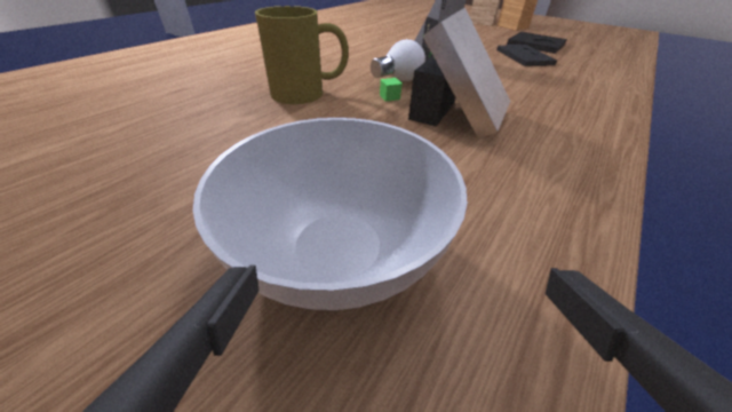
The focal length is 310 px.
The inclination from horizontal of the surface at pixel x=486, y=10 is 90°.
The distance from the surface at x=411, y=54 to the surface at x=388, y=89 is 0.071 metres.
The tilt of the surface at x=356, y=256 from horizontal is 0°.
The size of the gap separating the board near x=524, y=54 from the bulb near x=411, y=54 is 0.204 metres.
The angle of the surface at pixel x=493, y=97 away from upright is 41°.
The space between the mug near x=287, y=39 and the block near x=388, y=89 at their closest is 0.048 metres.
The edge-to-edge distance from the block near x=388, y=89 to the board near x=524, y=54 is 0.270 metres.
